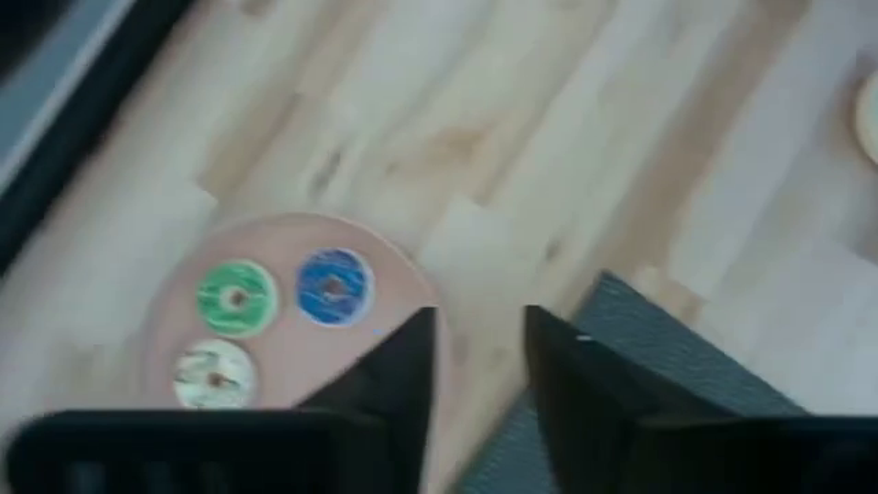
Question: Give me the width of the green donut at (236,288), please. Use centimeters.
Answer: Close to 4.8 centimeters.

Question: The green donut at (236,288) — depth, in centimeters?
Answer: It's about 27.4 centimeters away.

